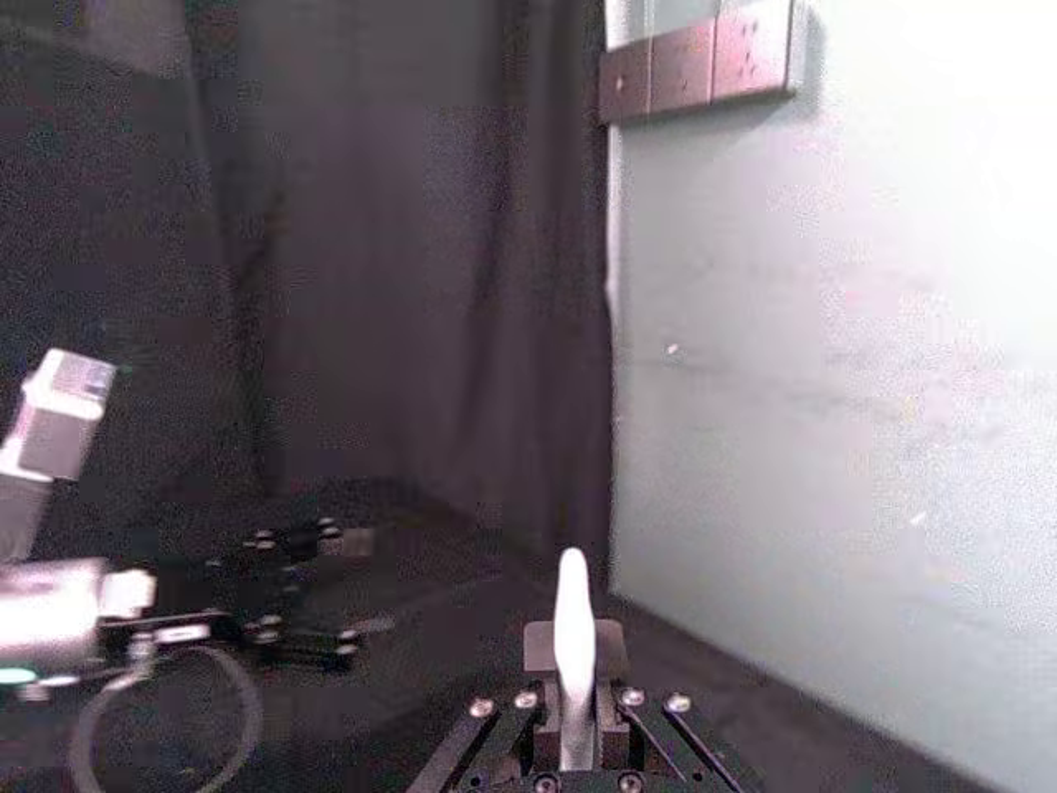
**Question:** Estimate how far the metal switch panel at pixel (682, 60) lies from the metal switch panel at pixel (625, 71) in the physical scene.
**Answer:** ~8.8 cm

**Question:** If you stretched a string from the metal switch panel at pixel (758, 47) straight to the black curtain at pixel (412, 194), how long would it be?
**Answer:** ~43.5 cm

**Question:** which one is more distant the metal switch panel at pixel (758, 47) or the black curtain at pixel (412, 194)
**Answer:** the black curtain

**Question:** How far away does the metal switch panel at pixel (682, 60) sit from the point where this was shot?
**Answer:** ~75.7 cm

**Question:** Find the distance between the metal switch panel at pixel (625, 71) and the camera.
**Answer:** ~82.1 cm

